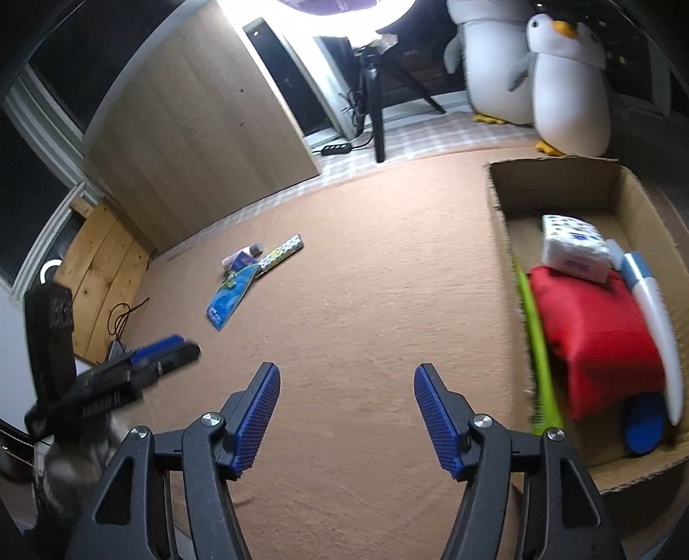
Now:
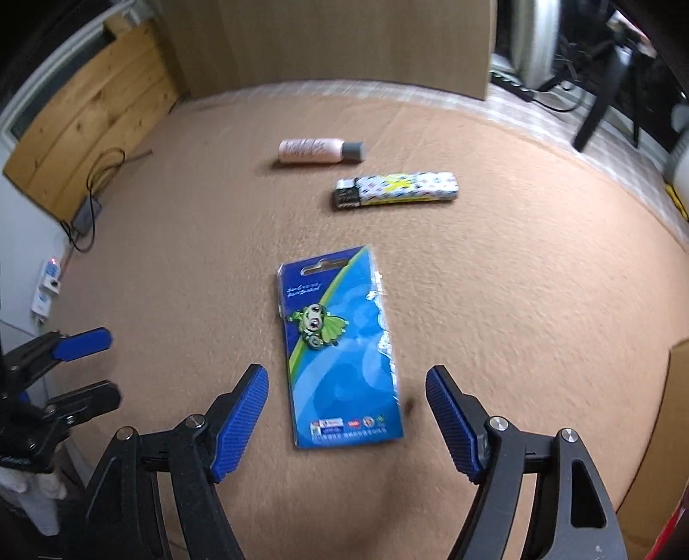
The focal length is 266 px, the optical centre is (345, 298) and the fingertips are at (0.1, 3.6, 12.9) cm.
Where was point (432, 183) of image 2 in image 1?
[289, 244]
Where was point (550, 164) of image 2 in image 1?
[357, 187]
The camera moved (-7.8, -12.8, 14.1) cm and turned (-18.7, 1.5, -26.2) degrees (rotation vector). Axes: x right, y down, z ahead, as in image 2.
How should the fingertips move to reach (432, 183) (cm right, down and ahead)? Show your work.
In image 1: (289, 244)
Lens distortion: too large to triangulate
Depth by eye ≈ 16.2 cm
Right of the camera ≈ 5.9 cm
Down from the camera ≈ -7.8 cm
From the fingertips = (right, down, depth) − fingertips = (5.9, -7.8, 16.2) − (0.1, 3.6, 12.9) = (5.8, -11.4, 3.3) cm
Between the fingers? no
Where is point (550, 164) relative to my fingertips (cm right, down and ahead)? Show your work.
In image 1: (357, 187)
Lens distortion: too large to triangulate
Depth by eye ≈ 16.1 cm
Right of the camera ≈ 18.4 cm
Down from the camera ≈ -12.0 cm
From the fingertips = (right, down, depth) − fingertips = (18.4, -12.0, 16.1) − (0.1, 3.6, 12.9) = (18.3, -15.6, 3.2) cm
Between the fingers? no
